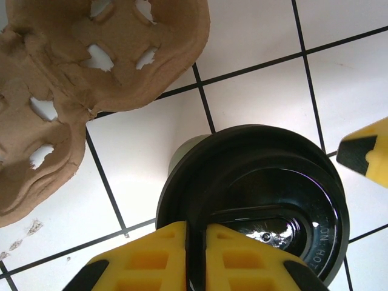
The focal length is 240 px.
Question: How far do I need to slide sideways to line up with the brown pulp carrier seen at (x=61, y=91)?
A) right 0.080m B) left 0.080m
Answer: B

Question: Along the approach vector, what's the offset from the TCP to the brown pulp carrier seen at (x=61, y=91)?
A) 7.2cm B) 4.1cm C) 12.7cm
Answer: A

